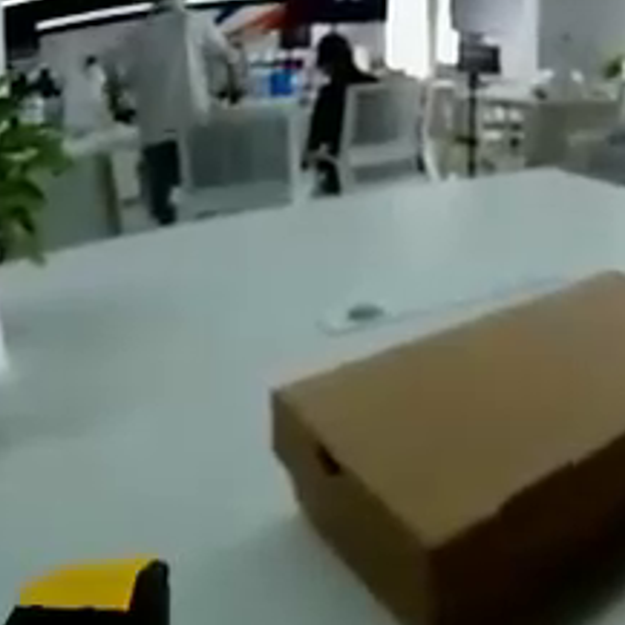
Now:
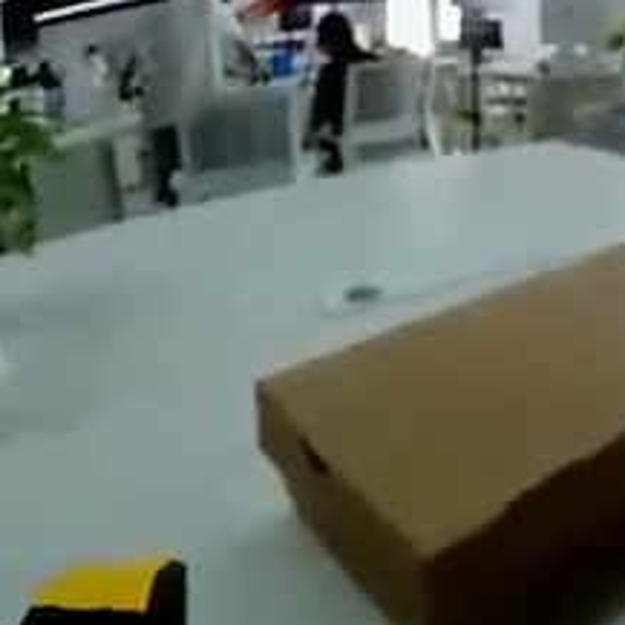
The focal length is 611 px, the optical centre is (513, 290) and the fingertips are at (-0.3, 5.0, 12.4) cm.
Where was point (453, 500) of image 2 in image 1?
[456, 497]
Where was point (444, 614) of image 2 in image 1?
[444, 608]
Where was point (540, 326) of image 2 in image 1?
[535, 347]
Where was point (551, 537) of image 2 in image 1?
[541, 537]
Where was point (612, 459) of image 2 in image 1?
[597, 466]
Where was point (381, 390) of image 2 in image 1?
[389, 401]
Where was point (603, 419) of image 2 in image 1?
[592, 428]
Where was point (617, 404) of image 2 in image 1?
[605, 416]
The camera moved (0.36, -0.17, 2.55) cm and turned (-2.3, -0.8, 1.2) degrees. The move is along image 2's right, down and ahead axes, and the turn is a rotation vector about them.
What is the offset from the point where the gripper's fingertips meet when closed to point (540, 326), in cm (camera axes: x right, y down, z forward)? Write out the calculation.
Match in image 1: (535, 347)
Lens distortion: small
Without the rotation = (535, 347) rotated by (2.3, 0.8, -1.2) degrees = (544, 322)
Parallax in x = 544 - 540 = 4 px, too small to triangulate
Depth by eye ≈ 35.2 cm
Right of the camera = (x - centre x) × depth / focal length = (540 - 513) × 35.2 / 611 = 1.6 cm
Down from the camera = (y - centre y) × depth / focal length = (326 - 290) × 35.2 / 611 = 2.1 cm
From the fingertips = (right, down, depth) - fingertips = (1.6, 2.1, 35.2) - (-0.3, 5.0, 12.4) = (1.9, -2.9, 22.8) cm
Would the fingertips close on that exact spot? no
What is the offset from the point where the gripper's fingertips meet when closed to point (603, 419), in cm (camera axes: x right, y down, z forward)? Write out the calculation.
Match in image 1: (592, 428)
Lens distortion: too large to triangulate
Depth by eye ≈ 27.1 cm
Right of the camera = (x - centre x) × depth / focal length = (603 - 513) × 27.1 / 611 = 4.0 cm
Down from the camera = (y - centre y) × depth / focal length = (419 - 290) × 27.1 / 611 = 5.7 cm
From the fingertips = (right, down, depth) - fingertips = (4.0, 5.7, 27.1) - (-0.3, 5.0, 12.4) = (4.3, 0.7, 14.7) cm
Would the fingertips close on that exact spot? no
